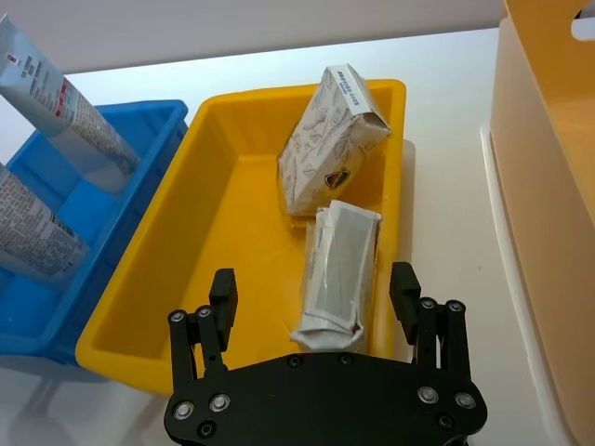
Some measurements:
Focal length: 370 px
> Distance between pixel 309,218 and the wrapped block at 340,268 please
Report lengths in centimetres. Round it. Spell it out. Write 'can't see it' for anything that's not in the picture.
Thirteen centimetres
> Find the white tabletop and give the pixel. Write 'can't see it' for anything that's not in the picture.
446,101
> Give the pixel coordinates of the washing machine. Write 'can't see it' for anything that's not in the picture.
can't see it
